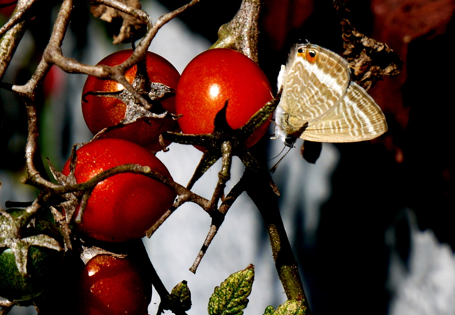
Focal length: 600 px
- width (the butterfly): 0.7 inches
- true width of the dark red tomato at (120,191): 0.7 inches
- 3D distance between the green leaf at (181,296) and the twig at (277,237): 0.7 inches
